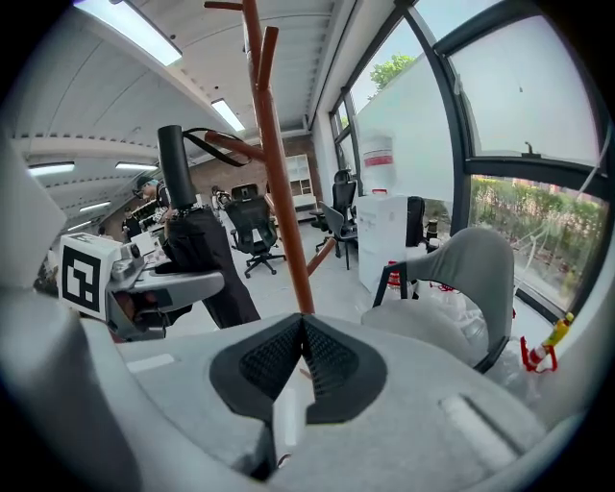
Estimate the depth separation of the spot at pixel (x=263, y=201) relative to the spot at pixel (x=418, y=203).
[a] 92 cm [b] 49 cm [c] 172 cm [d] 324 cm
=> b
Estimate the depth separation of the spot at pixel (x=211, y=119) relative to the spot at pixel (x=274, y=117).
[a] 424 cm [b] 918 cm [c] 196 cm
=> c
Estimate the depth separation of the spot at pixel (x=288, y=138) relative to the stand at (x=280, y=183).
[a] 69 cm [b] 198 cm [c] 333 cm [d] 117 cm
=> c
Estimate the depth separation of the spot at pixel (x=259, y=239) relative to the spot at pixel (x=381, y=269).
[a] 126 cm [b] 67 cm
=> b
